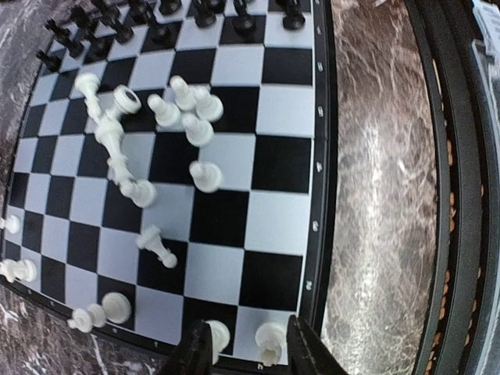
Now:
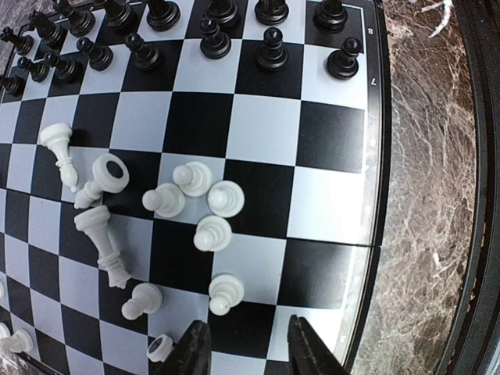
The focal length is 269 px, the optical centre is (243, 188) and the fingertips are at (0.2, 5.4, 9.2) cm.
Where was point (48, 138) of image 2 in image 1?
[81, 82]
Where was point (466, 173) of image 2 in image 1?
[418, 98]
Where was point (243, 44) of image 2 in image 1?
[225, 18]
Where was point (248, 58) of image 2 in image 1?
[229, 26]
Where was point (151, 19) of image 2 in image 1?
[162, 8]
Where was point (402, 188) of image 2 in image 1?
[356, 107]
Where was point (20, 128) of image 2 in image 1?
[56, 90]
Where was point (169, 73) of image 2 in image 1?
[173, 41]
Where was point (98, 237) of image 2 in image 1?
[112, 143]
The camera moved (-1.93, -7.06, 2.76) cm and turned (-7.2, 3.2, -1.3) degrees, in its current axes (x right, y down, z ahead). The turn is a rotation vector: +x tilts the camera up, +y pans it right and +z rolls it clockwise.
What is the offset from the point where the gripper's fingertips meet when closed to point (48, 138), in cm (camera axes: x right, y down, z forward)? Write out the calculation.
In image 1: (81, 82)
Lens distortion: too large to triangulate
Estimated depth ≈ 11.4 cm
Right of the camera ≈ -10.3 cm
Down from the camera ≈ -2.6 cm
Offset = (right, down, depth) − fingertips = (-10.3, -2.6, 11.4) − (0.2, 5.4, 9.2) = (-10.5, -8.0, 2.2) cm
Between the fingers? no
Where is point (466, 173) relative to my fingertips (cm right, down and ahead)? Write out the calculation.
In image 1: (418, 98)
Lens distortion: too large to triangulate
Estimated depth ≈ 12.2 cm
Right of the camera ≈ 13.4 cm
Down from the camera ≈ -0.9 cm
Offset = (right, down, depth) − fingertips = (13.4, -0.9, 12.2) − (0.2, 5.4, 9.2) = (13.2, -6.3, 3.0) cm
Between the fingers? no
